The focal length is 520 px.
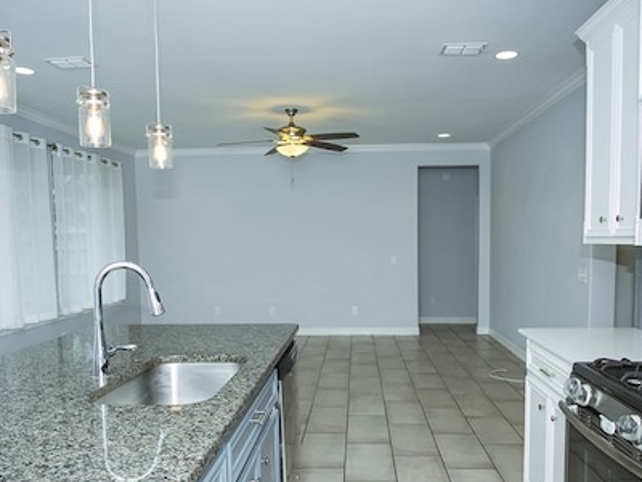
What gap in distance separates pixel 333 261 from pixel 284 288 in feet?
2.63

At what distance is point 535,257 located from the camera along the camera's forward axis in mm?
5308

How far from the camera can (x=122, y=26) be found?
10.5 feet

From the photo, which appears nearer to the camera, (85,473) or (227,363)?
(85,473)

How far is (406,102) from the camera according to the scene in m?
4.96

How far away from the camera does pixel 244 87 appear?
4.47 m

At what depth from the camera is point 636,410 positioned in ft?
4.80

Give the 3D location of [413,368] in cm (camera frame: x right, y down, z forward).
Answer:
(101, 139, 551)

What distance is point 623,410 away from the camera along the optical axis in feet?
4.97

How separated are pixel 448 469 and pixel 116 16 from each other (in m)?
3.29

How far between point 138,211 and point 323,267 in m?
2.82

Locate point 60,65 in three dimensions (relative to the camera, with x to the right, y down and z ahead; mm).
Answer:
(-1877, -1255, 3910)

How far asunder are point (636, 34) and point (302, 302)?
581 centimetres

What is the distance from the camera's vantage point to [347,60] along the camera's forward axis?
3792 millimetres

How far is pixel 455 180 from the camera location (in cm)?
826

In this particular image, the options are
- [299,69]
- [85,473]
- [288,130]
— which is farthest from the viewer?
[288,130]

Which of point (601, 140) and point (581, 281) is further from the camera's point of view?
point (581, 281)

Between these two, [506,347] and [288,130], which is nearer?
[288,130]

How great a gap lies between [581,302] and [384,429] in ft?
6.38

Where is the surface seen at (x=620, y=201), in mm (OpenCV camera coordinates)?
(1338, -172, 2296)

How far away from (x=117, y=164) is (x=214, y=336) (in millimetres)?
5259

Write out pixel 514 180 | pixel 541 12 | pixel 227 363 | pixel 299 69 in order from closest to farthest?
pixel 227 363
pixel 541 12
pixel 299 69
pixel 514 180

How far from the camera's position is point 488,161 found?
728 cm
